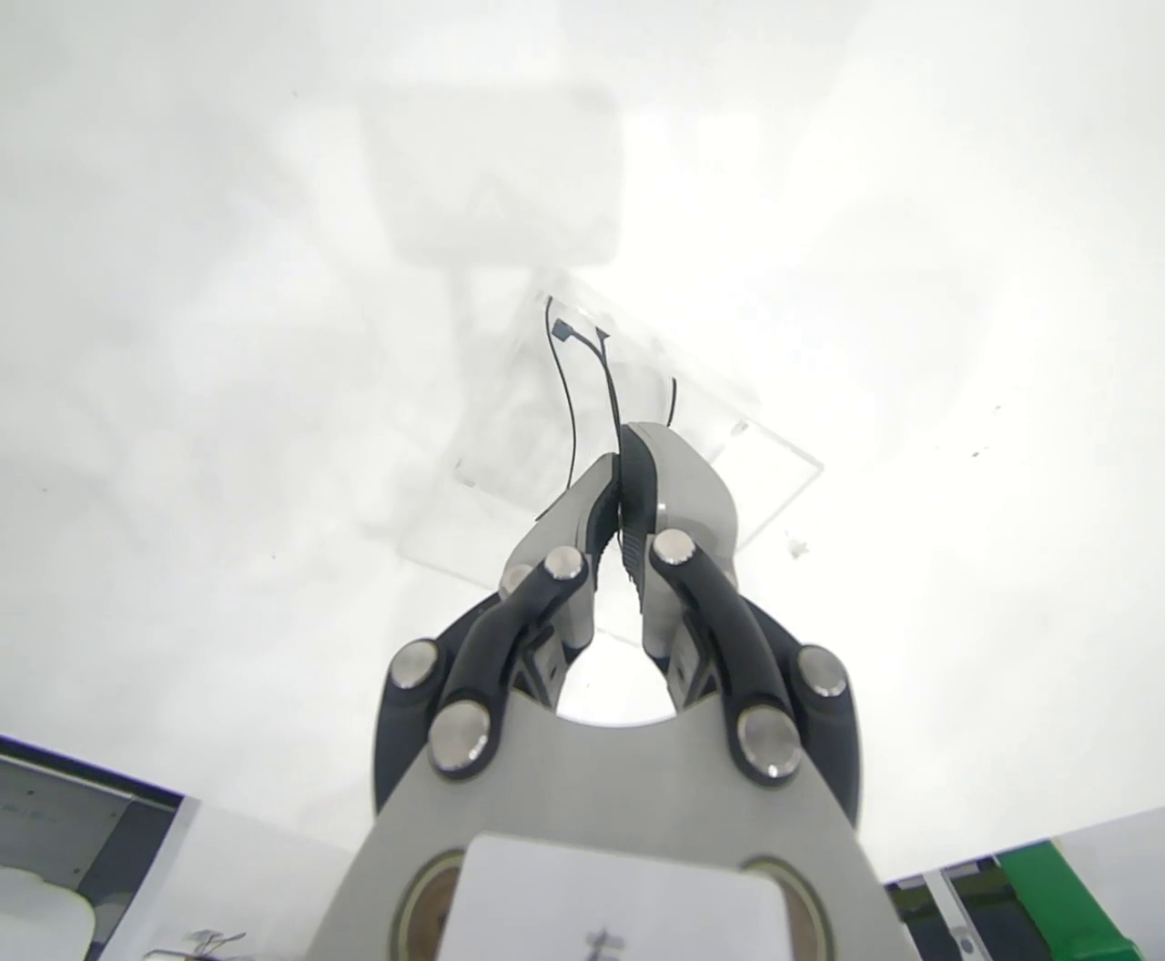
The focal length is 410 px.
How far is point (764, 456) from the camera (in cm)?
16.0
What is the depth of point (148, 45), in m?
0.095
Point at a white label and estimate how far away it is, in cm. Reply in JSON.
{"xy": [528, 899], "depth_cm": 4.3}
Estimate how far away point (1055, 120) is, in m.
0.113
